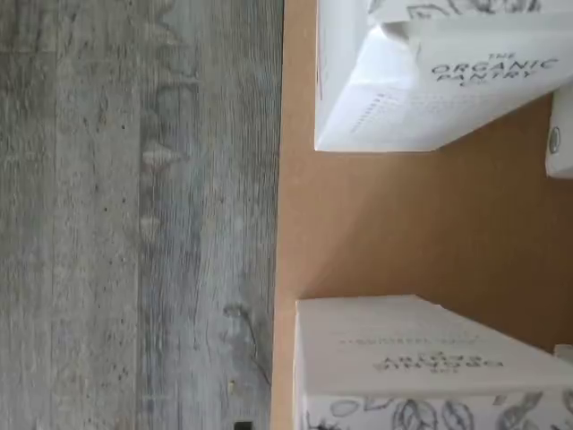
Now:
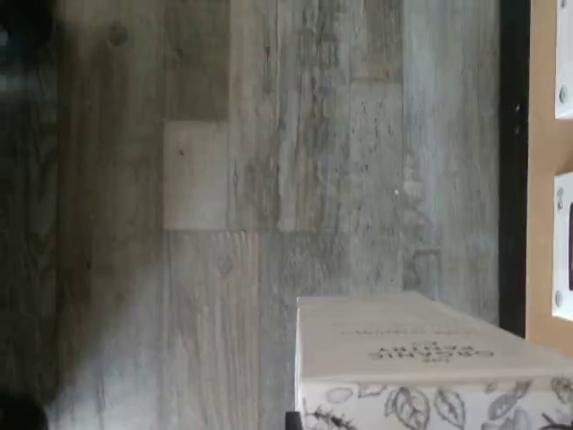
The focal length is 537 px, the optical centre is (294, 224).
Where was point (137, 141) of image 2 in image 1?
out of view
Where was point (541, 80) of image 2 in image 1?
out of view
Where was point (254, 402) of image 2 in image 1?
out of view
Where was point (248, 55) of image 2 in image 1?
out of view
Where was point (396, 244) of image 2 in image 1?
[130, 72]
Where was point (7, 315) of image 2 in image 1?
out of view
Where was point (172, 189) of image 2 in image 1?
out of view
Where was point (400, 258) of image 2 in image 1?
[136, 94]
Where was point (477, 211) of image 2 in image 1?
[252, 27]
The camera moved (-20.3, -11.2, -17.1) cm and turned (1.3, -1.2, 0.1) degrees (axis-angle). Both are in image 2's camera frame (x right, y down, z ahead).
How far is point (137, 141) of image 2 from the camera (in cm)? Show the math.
In image 1: out of view, so can't triangulate
Depth by eye ≈ 53.4 cm
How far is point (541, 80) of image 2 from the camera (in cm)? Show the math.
In image 1: out of view, so can't triangulate
Depth by eye ≈ 47.4 cm
